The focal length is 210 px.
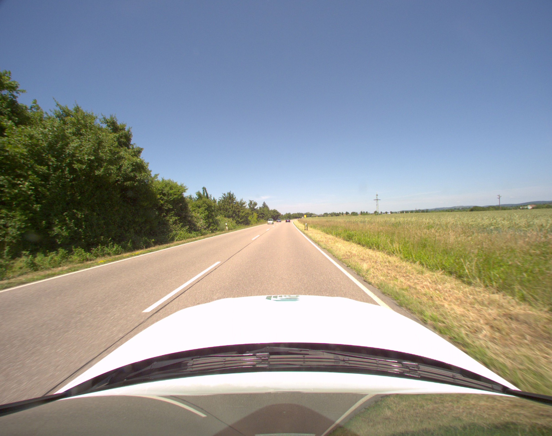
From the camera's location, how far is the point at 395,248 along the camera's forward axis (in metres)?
7.79

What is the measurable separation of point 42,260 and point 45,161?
3.98 meters

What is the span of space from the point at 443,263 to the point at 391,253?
2454mm

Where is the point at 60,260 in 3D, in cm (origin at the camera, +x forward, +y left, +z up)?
(841, 894, -174)

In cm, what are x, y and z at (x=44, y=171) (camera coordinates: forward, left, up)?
(842, 960, 181)

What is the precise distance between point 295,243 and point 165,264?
7.31 meters

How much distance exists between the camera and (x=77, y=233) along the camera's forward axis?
377 inches

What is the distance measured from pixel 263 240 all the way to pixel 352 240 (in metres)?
5.89

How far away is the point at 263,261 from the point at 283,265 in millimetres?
1046

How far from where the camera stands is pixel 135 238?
1230 centimetres

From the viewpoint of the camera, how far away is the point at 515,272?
388 centimetres

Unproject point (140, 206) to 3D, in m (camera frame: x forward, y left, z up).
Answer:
(14.54, 9.83, 0.69)

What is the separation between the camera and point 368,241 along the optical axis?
10.3 m

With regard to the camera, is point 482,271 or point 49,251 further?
point 49,251

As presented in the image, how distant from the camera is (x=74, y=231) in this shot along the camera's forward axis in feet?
31.2

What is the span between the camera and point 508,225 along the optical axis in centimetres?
752

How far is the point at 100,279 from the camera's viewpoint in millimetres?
5451

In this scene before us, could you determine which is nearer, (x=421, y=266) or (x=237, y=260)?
(x=421, y=266)

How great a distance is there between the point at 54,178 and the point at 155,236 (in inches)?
310

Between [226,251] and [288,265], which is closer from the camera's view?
[288,265]

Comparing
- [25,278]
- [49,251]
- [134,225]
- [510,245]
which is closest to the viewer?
[510,245]

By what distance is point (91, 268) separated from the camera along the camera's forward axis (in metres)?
6.74

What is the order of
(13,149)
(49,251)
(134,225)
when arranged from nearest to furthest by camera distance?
(13,149)
(49,251)
(134,225)
